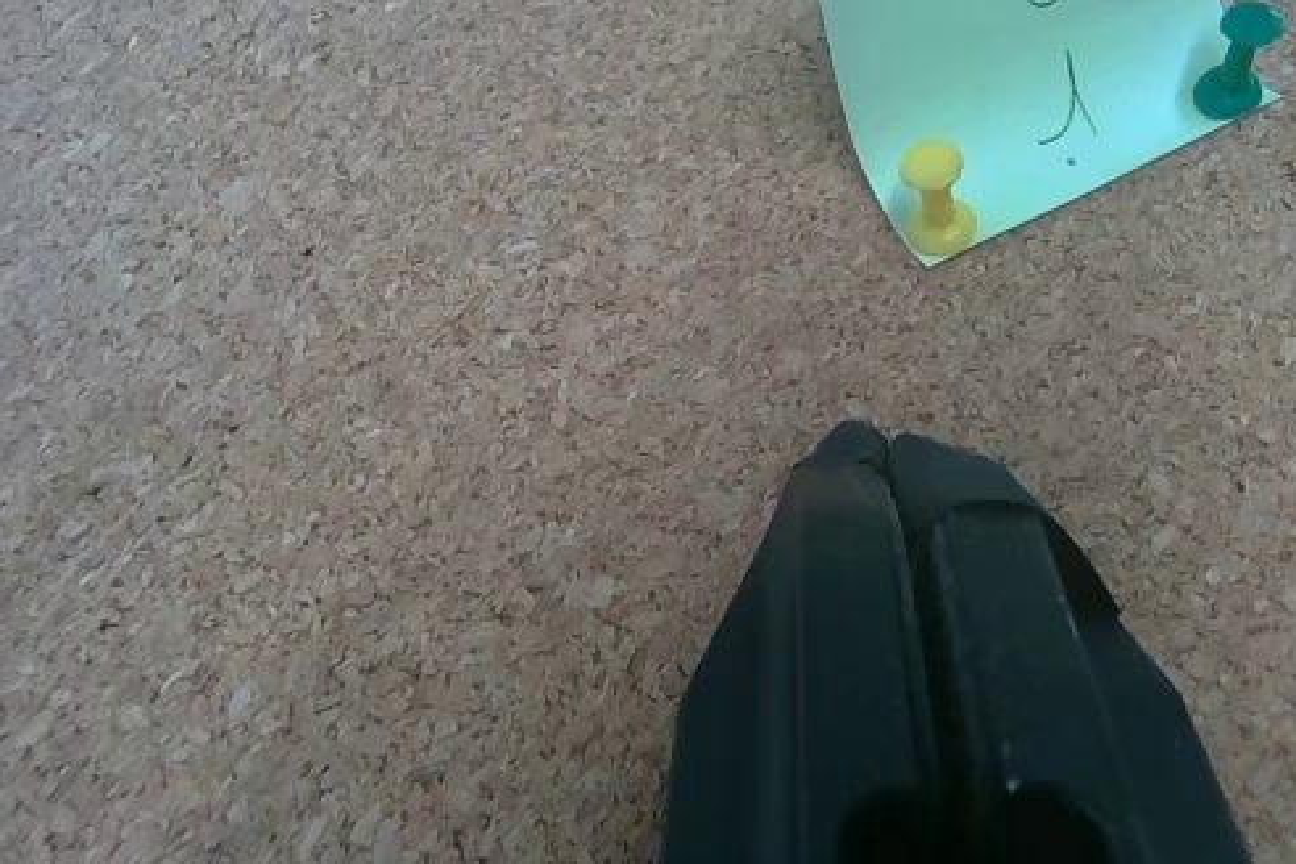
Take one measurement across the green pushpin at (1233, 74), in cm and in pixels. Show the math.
True size ≈ 1.5 cm
Edges: (1220, 121), (1255, 2)
Apparent size = √((1255 − 1220)² + (121 − 2)²) = 124 px
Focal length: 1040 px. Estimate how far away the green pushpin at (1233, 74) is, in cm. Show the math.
Distance = focal length × true size ÷ apparent size = 1040 × 1.5 ÷ 124 = 12.6 cm
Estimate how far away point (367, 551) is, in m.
0.108
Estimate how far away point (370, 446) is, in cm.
11.4
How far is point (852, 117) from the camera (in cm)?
12.8
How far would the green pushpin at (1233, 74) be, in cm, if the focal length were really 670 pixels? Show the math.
Distance = focal length × true size ÷ apparent size = 670 × 1.5 ÷ 124 = 8.1 cm
